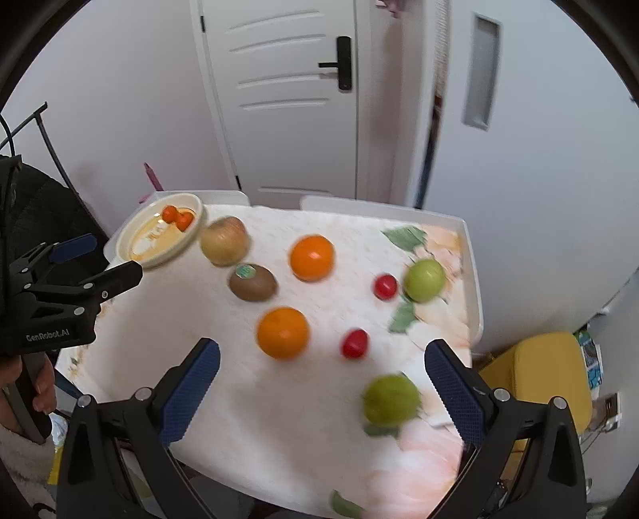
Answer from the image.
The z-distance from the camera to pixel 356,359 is 0.25 m.
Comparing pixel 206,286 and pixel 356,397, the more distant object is pixel 206,286.
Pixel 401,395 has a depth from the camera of 0.18 m.
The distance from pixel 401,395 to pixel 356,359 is 0.08 m.
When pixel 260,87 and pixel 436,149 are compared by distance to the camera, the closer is pixel 436,149.
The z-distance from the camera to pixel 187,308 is 0.30 m.
